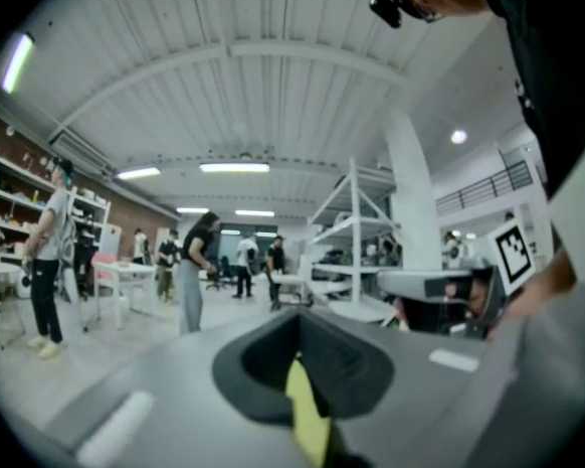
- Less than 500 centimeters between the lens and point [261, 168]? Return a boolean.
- True
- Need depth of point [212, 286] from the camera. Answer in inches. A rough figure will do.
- 166 inches.
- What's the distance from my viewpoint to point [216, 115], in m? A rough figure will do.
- It's roughly 1.64 meters from the lens.
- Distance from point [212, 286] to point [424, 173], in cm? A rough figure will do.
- Roughly 529 centimeters in a straight line.
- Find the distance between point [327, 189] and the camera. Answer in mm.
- I'd estimate 3813 millimeters.
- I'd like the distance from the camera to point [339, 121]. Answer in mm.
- Close to 1728 millimeters.
